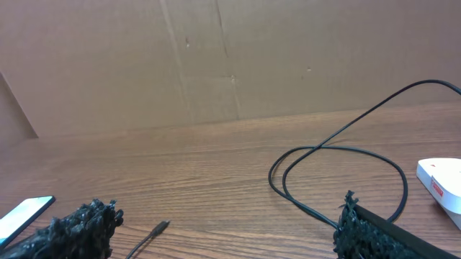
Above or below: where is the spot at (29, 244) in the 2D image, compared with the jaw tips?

below

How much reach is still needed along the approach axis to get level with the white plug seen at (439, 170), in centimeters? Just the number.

18.4

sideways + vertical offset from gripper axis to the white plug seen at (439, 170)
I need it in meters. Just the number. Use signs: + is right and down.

(+0.276, +0.105)

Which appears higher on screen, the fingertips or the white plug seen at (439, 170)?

the white plug seen at (439, 170)

